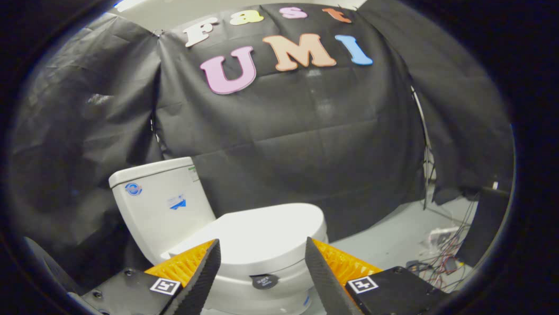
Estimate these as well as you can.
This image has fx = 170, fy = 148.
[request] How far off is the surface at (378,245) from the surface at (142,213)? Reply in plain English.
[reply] My estimate is 0.939 m.
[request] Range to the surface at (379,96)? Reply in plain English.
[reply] The camera is 0.768 m from the surface at (379,96).
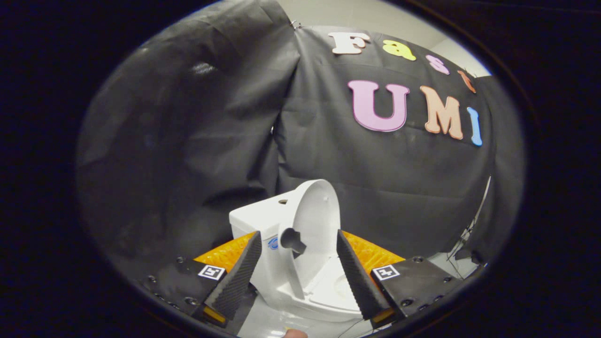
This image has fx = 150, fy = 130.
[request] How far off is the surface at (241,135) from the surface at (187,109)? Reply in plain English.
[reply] My estimate is 0.232 m.
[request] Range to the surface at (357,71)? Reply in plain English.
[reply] The camera is 0.610 m from the surface at (357,71).
